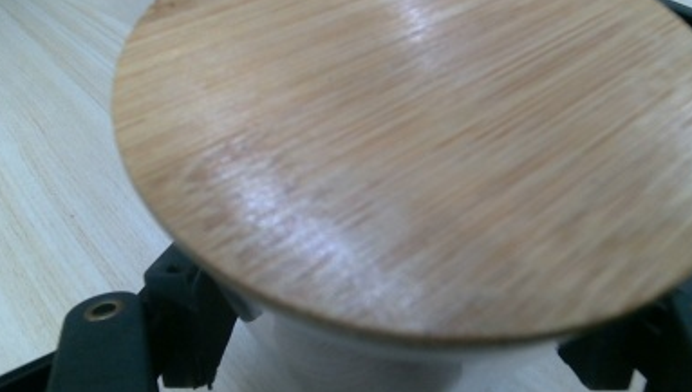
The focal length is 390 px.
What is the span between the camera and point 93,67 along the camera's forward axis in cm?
19.4

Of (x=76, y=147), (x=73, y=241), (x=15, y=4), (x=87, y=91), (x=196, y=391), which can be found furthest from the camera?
(x=15, y=4)

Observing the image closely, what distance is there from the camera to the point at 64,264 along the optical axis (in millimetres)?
132

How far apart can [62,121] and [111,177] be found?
44 mm

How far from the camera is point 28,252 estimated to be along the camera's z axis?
0.440 feet

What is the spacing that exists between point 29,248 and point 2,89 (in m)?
0.10

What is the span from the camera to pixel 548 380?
0.398 ft

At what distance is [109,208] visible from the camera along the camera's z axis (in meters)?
0.15

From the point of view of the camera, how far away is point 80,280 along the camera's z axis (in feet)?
0.42

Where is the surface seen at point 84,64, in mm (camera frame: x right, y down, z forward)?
(-132, -67, 196)

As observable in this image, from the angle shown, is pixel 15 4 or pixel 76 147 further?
pixel 15 4

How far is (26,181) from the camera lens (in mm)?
151

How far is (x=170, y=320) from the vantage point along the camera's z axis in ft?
0.23

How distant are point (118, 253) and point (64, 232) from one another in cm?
2.3

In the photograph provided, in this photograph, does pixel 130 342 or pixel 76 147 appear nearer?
pixel 130 342

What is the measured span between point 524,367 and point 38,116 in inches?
8.61

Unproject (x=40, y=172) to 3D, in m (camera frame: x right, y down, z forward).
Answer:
(-0.122, -0.009, 0.154)

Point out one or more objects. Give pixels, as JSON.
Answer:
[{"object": "round bamboo lid", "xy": [421, 154]}]
